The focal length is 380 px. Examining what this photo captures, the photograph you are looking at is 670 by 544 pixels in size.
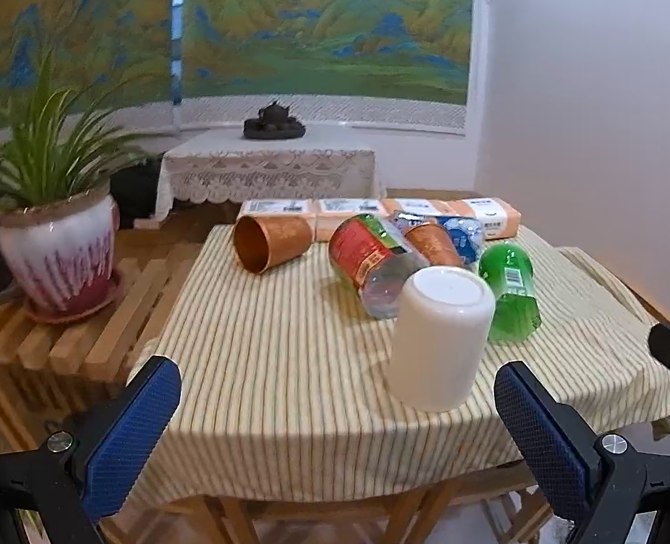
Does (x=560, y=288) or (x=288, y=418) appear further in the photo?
(x=560, y=288)

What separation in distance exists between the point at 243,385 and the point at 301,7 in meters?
1.80

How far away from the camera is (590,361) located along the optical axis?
322mm

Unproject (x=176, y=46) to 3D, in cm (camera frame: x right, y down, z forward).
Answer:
(-77.0, -107.1, 149.7)

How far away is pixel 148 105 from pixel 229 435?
1856 millimetres

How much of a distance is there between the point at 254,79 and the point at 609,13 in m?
1.55

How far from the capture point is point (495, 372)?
32.0 centimetres

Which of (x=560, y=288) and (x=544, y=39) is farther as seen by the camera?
(x=544, y=39)

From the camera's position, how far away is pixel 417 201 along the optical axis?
611mm

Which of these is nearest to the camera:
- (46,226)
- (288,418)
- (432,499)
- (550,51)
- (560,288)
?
(288,418)

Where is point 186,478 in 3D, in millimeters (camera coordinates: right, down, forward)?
(-127, 178, 276)

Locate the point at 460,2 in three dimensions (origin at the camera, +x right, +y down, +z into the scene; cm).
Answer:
(63.6, -135.5, 150.7)

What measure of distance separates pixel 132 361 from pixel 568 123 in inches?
57.26

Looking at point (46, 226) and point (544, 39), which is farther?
point (544, 39)

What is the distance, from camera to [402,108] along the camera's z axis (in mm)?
1773

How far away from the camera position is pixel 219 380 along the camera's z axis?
30.3 centimetres

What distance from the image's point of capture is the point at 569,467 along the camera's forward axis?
0.06 metres

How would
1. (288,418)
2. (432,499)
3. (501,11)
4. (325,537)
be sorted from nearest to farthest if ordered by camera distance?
(288,418) → (432,499) → (325,537) → (501,11)

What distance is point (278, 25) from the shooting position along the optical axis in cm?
152.7

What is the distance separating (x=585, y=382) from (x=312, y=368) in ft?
0.85

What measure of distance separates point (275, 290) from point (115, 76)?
1798 mm

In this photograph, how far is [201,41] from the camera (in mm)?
1522

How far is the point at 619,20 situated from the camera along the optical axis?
73.0 cm
